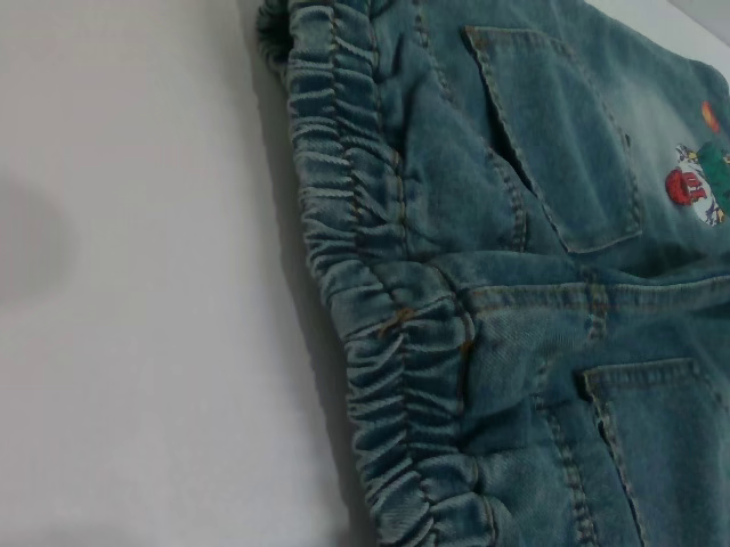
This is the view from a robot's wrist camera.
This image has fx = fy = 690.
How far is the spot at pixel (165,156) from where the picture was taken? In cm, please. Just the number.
20.5

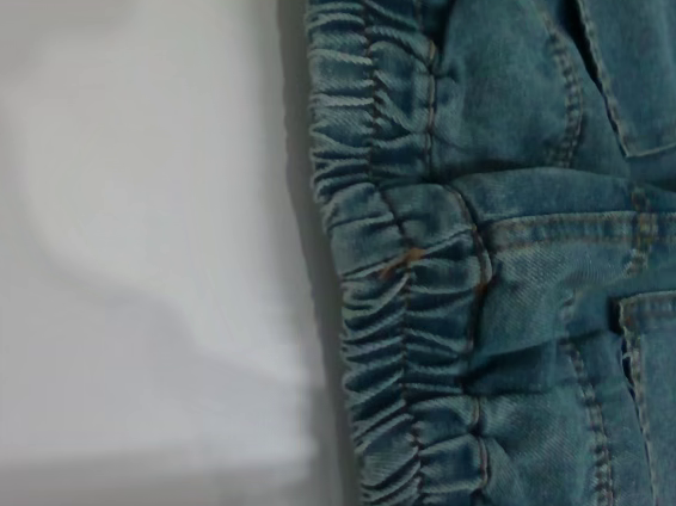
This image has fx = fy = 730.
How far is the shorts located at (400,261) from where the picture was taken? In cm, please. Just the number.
20.1

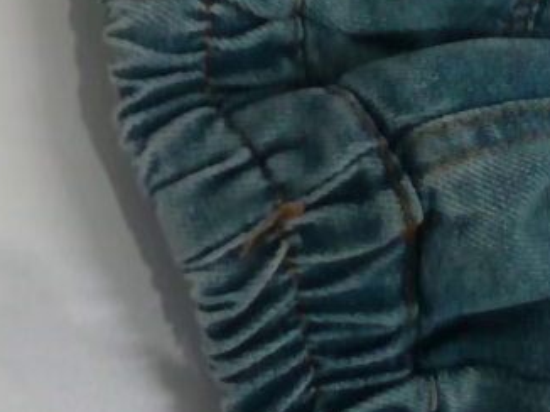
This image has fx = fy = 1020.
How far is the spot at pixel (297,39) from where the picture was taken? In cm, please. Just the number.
19.9

